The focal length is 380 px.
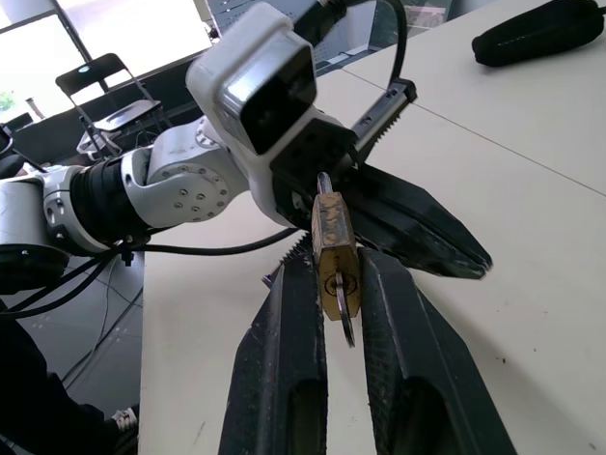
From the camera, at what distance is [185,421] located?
24.7cm

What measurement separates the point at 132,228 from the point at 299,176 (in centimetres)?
14.7

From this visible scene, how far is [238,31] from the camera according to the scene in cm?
13.8

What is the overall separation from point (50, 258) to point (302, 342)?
0.799 ft

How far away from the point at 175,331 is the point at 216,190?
14.1 cm

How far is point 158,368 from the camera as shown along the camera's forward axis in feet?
0.944

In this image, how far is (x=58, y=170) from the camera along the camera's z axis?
255 millimetres

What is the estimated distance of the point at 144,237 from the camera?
26.9 centimetres

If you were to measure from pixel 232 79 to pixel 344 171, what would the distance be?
6.4 centimetres

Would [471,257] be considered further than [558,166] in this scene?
No

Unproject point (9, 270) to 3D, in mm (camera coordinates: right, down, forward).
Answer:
(-180, 26, 227)

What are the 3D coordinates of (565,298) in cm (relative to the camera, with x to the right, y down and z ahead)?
(15.8, 4.2, 22.9)

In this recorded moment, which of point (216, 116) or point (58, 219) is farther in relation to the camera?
point (58, 219)

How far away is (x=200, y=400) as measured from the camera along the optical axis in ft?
0.840

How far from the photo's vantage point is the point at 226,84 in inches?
5.33

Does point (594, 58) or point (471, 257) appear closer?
point (471, 257)

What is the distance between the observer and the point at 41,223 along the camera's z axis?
0.799ft
